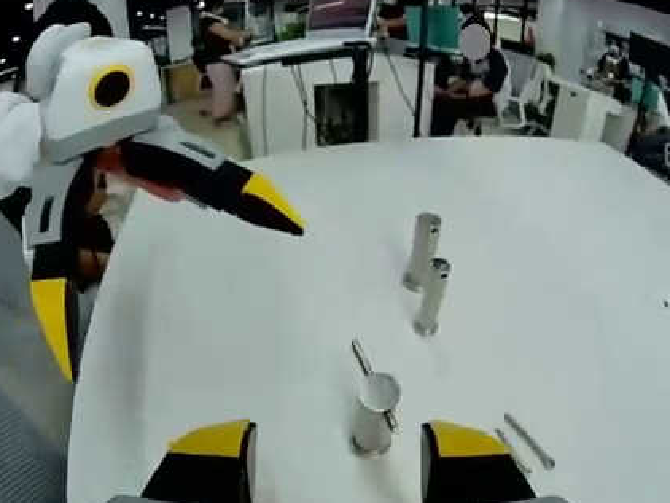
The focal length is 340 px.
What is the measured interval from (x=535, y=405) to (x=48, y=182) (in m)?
0.337

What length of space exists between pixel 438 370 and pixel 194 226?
0.301 m

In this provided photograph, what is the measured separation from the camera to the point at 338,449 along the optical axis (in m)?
0.172

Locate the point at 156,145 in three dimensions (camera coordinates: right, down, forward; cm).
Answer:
(-11.4, -7.0, 18.8)

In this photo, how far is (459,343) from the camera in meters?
0.232

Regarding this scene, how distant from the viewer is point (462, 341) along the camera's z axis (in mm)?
232

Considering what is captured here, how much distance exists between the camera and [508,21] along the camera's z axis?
3828 mm

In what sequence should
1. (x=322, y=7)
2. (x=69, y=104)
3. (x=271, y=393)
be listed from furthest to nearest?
(x=322, y=7) > (x=271, y=393) > (x=69, y=104)

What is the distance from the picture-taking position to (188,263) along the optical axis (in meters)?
0.312

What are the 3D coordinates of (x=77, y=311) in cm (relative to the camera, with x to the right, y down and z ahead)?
(-12.8, 2.7, 13.0)

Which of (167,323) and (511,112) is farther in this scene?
(511,112)

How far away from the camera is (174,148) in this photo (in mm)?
194

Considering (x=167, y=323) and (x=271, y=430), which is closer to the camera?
(x=271, y=430)

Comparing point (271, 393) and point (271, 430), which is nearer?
point (271, 430)

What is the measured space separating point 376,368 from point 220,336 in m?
0.119

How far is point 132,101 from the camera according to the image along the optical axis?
15.5cm

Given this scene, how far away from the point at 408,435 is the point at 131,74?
0.858ft

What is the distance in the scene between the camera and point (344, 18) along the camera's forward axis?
23.21 inches

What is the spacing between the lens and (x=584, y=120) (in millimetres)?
2327

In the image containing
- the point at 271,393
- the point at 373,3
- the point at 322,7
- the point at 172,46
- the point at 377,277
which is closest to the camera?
the point at 271,393

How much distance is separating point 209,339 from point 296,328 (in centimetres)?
6.8

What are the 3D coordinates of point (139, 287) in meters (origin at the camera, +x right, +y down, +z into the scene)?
(-0.189, 0.032, 0.286)

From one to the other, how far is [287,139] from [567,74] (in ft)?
15.467
